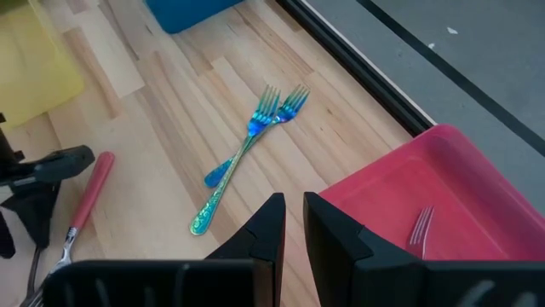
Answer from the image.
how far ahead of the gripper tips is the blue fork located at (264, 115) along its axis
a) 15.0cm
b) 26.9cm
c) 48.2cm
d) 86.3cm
b)
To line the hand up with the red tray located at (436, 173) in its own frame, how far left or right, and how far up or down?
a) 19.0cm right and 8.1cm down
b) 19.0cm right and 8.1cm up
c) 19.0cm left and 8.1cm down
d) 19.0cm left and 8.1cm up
a)
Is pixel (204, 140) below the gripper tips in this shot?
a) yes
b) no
b)
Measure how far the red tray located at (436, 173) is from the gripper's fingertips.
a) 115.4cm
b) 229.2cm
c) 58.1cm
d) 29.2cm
d)
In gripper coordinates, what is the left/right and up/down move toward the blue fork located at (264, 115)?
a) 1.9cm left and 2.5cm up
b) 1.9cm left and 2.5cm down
b)
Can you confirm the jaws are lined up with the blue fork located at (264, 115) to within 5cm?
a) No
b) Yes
b)
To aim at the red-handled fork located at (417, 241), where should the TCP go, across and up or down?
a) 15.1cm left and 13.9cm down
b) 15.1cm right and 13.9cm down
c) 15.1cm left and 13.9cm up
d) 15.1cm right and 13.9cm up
b)
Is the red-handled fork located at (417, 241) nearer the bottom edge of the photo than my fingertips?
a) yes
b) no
a)
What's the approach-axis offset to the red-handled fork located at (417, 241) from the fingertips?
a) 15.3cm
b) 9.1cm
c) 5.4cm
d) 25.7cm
a)
